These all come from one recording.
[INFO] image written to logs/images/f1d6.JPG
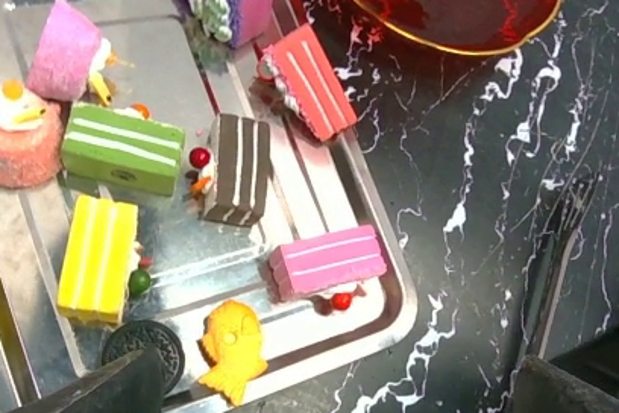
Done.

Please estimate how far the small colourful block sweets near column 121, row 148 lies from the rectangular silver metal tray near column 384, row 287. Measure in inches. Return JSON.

{"value_in": 7.4}

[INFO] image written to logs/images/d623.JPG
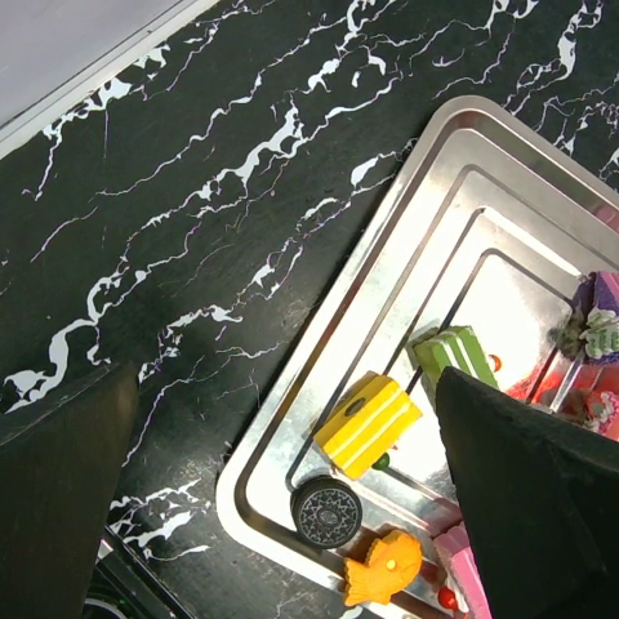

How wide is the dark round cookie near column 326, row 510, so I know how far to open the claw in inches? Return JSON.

{"value_in": 1.8}

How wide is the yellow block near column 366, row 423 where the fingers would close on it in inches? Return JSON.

{"value_in": 1.8}

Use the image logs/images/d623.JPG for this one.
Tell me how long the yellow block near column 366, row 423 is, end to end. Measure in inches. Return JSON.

{"value_in": 2.6}

